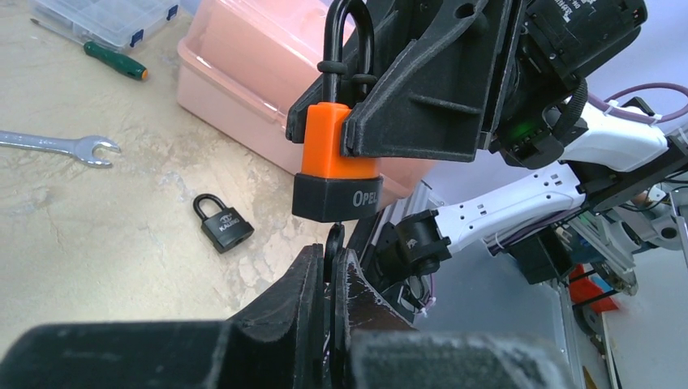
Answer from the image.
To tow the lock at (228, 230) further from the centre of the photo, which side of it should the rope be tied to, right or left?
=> left
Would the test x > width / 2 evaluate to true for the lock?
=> no
